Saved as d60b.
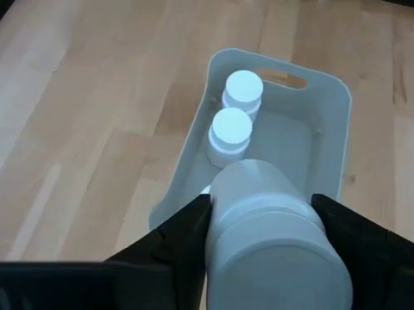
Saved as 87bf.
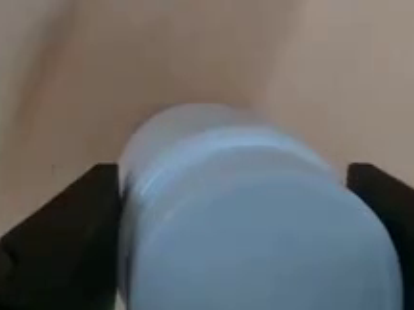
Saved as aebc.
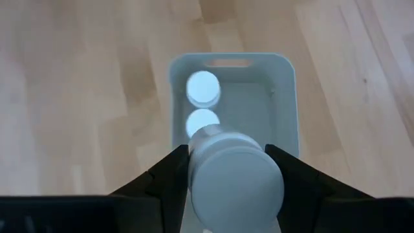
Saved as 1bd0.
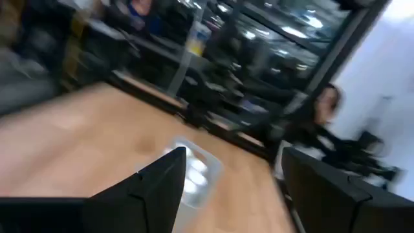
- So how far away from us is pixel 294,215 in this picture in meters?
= 0.621
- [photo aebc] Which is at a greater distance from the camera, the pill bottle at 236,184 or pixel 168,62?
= pixel 168,62
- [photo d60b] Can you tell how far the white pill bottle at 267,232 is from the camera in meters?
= 0.070
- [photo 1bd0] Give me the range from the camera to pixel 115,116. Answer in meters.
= 0.649
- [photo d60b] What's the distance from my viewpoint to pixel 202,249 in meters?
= 0.087
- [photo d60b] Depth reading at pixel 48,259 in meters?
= 0.274
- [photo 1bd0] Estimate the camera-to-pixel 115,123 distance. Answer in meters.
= 0.618
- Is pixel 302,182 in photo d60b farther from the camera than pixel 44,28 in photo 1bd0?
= No
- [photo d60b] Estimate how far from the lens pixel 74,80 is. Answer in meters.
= 0.354
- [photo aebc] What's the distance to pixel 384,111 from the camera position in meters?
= 0.293
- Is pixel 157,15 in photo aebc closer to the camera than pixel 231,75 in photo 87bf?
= No
